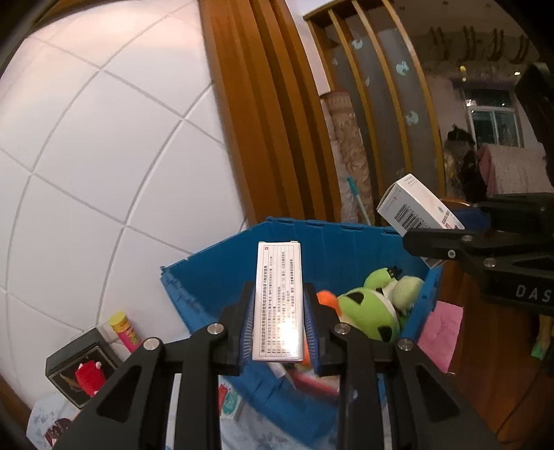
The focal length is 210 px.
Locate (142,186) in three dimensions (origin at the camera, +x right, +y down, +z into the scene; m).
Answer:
(-0.434, -0.156, 0.580)

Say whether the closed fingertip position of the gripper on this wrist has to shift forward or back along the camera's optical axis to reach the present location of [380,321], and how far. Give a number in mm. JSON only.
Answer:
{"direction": "forward", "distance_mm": 153}

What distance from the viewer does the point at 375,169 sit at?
48.44 inches

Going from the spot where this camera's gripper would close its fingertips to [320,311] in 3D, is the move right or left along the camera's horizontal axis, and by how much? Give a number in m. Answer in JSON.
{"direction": "right", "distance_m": 0.021}

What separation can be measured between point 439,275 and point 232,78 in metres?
0.837

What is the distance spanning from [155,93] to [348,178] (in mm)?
975

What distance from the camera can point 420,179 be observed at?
1041 mm

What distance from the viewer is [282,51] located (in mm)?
681

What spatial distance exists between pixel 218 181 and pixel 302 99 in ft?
1.761

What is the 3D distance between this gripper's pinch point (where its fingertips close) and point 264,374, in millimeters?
113

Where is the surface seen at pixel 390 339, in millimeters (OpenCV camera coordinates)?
(182, 168, 274)

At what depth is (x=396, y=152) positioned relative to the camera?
1.104 meters

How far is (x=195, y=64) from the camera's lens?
1.983ft

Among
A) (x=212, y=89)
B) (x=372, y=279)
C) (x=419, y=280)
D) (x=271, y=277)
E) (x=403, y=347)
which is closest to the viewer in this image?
(x=403, y=347)

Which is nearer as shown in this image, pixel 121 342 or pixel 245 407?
pixel 245 407

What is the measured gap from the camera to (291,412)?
0.464 feet

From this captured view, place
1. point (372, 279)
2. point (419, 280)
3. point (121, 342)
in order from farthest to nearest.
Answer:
point (121, 342), point (372, 279), point (419, 280)

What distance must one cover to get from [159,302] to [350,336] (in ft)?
2.474

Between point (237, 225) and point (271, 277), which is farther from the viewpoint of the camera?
point (237, 225)

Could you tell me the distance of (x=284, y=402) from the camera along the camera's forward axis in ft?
0.497

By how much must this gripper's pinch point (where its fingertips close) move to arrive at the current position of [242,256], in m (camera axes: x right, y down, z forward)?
(-0.106, 0.038, 0.551)

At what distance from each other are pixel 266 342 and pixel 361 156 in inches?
47.14

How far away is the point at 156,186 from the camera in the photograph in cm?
61.4

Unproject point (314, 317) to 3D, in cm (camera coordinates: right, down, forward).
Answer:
(1.8, 3.8, 9.0)

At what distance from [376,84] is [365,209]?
82.3 cm

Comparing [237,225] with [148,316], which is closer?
[148,316]

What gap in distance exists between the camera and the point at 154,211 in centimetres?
62.0
